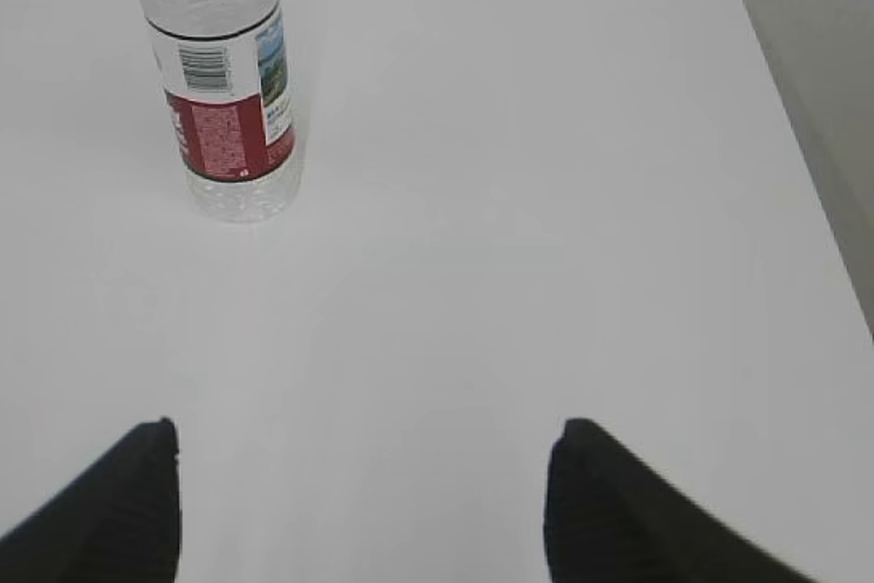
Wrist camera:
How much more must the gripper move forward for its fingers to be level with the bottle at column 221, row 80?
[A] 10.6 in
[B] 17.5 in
[A]
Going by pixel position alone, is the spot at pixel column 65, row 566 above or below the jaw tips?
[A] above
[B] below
[B]
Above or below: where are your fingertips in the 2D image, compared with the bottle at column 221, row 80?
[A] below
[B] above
[A]
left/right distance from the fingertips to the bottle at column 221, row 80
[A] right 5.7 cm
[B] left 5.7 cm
[B]
